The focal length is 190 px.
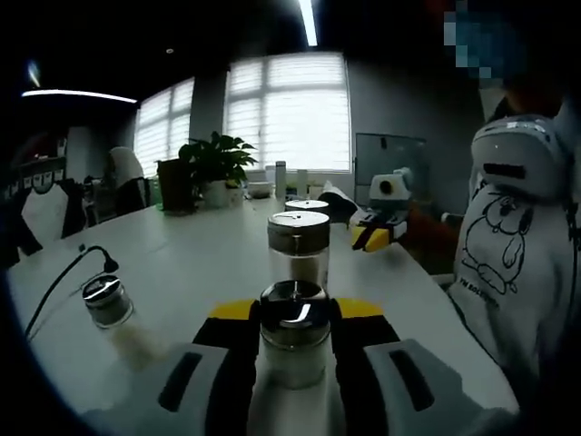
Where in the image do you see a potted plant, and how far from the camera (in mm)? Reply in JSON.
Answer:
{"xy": [213, 168], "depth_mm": 815}

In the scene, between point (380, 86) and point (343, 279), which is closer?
point (343, 279)

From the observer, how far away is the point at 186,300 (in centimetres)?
21.4

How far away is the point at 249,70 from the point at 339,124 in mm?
1629

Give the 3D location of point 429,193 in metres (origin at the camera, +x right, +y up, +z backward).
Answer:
(1.751, 0.287, -2.045)

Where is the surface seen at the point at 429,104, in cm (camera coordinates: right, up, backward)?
(183.2, 152.2, -179.8)

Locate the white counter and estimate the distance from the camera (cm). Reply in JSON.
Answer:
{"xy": [182, 263], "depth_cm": 31.5}

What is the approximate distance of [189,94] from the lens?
2383 millimetres

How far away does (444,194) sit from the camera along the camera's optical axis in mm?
2004

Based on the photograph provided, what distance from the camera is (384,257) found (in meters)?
0.352

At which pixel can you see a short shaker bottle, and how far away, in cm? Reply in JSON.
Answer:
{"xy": [295, 331], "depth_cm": 9.5}

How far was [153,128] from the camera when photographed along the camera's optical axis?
2616 mm

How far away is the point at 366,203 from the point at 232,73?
9.053ft

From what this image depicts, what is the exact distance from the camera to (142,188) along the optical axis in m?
1.214

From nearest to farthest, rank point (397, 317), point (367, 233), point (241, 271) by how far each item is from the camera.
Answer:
1. point (397, 317)
2. point (367, 233)
3. point (241, 271)

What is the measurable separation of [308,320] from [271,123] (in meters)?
2.625

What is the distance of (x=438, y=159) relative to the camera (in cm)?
193.4

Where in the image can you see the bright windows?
[289,113]

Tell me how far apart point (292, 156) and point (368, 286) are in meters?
2.331

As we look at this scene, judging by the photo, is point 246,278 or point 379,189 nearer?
point 246,278

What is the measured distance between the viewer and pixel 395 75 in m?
1.828
